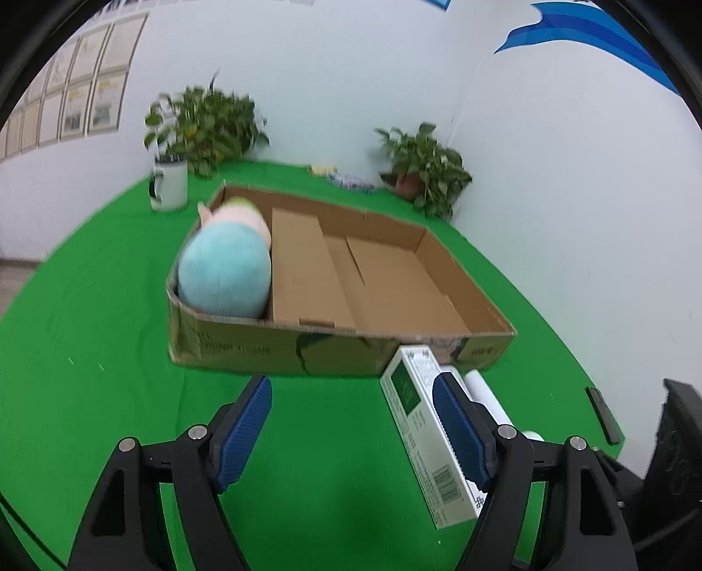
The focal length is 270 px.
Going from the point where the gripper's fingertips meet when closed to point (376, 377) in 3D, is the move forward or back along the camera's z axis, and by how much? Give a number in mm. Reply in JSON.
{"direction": "forward", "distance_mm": 208}

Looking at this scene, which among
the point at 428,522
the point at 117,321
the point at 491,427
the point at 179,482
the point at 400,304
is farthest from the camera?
the point at 400,304

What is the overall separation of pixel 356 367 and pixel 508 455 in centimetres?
26.0

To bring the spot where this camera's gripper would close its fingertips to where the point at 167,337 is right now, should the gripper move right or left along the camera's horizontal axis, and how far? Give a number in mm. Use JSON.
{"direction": "left", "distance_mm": 248}

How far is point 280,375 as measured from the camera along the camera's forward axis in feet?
0.968

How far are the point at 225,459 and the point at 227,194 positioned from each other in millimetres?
575

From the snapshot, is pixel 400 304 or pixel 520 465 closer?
pixel 520 465

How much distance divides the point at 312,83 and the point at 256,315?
1120 mm

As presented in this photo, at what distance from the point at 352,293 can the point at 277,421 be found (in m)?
0.280

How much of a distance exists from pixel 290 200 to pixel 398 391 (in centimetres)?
46.0

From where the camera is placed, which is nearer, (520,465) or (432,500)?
(520,465)

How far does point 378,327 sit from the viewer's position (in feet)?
1.428

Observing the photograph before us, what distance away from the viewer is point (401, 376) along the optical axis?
297 millimetres

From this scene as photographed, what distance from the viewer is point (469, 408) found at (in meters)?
0.083

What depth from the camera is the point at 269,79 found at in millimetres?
840

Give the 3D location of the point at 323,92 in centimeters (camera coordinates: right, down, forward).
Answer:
(-11.6, -90.4, 91.4)

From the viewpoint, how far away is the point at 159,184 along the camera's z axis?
0.483m

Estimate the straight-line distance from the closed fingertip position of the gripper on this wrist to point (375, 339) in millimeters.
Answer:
163

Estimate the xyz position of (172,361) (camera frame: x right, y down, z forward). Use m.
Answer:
(-0.222, 0.075, 0.278)

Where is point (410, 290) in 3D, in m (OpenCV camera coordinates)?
(0.126, -0.022, 0.553)

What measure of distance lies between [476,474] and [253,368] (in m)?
0.256

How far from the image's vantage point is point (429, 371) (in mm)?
285

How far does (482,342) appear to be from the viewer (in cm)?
36.5

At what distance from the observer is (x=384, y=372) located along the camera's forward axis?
334mm

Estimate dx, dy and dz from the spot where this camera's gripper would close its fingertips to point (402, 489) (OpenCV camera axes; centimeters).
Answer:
(5.4, 16.1, 9.7)

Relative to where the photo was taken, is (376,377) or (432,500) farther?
(376,377)

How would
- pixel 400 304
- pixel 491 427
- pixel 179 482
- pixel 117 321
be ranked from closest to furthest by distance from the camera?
pixel 179 482 → pixel 491 427 → pixel 117 321 → pixel 400 304
